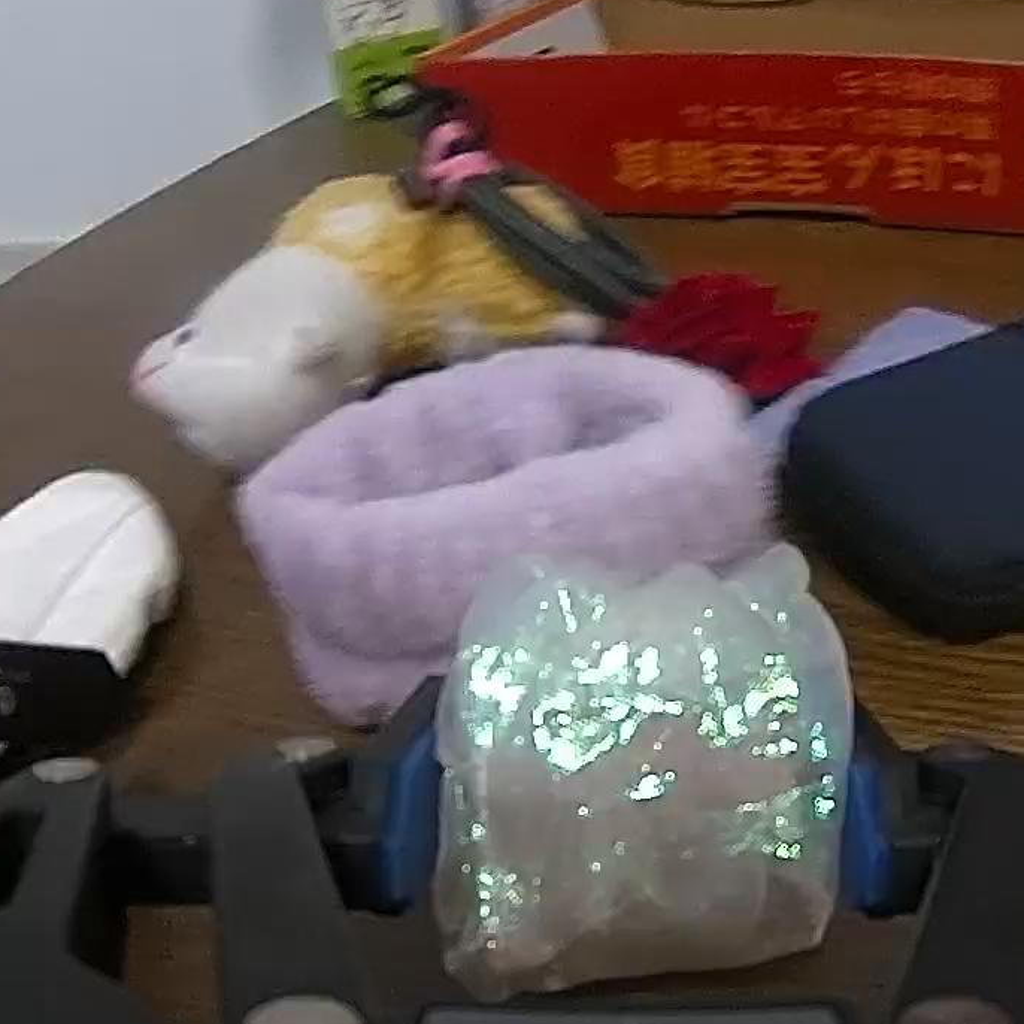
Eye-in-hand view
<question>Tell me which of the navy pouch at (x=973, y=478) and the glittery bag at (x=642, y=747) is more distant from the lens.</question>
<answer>the navy pouch</answer>
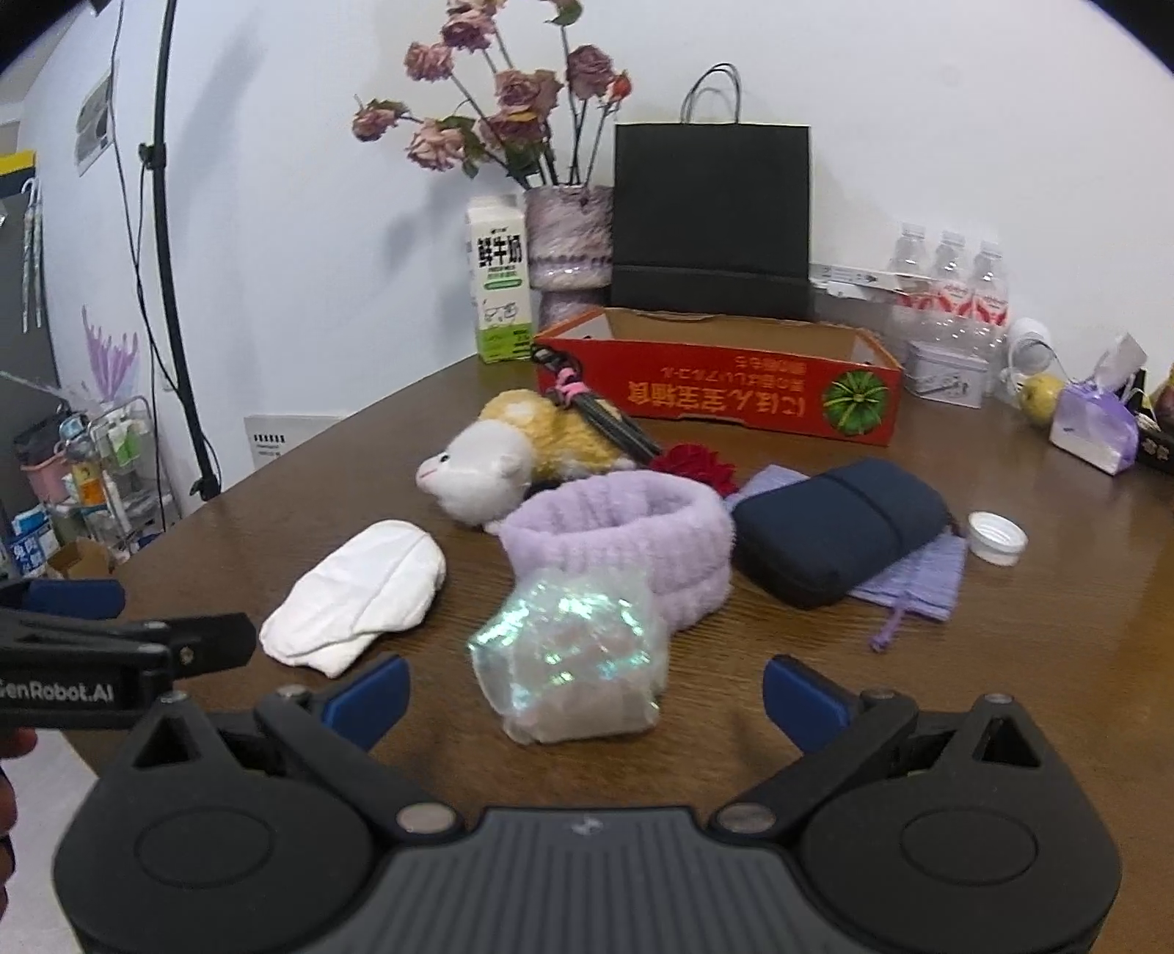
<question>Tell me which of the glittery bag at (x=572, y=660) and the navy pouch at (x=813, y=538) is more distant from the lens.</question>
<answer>the navy pouch</answer>
